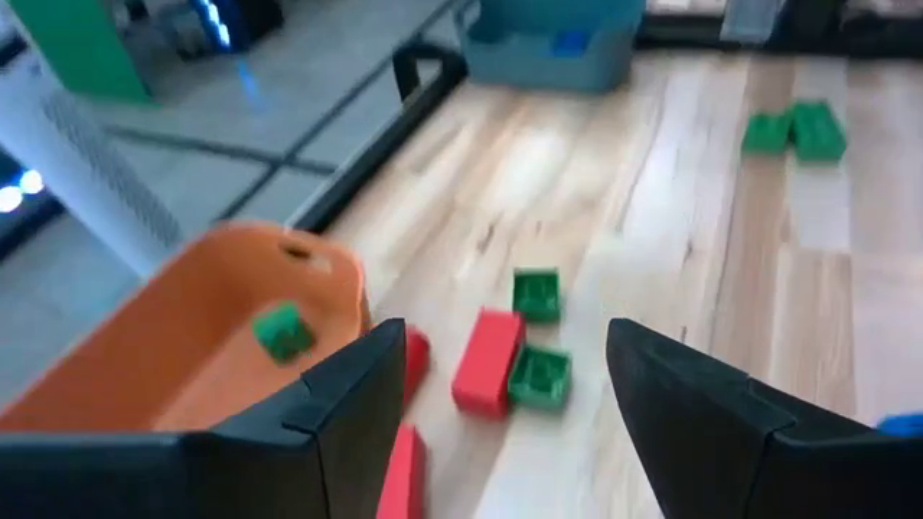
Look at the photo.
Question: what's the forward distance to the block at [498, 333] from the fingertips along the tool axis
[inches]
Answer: 6.5 inches

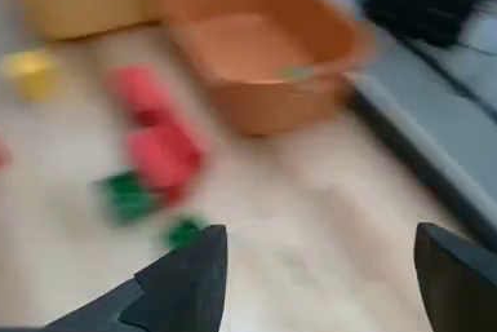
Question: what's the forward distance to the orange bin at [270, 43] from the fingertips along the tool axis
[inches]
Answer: 15.7 inches

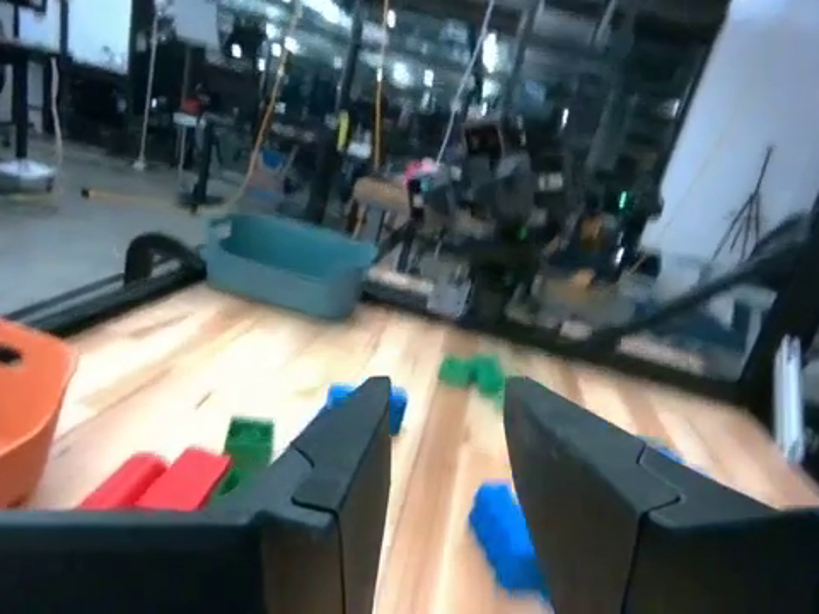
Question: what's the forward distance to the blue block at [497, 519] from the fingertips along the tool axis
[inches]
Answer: 7.3 inches

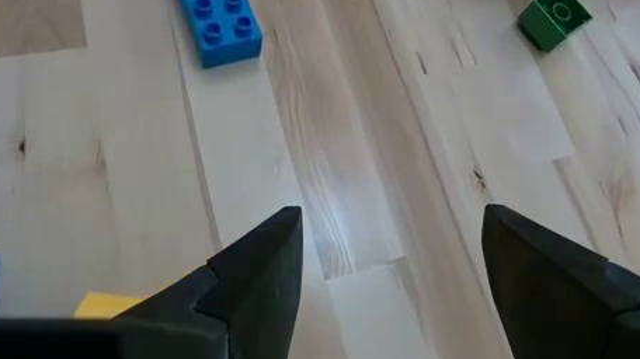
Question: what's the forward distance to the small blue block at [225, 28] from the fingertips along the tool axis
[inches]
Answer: 5.7 inches

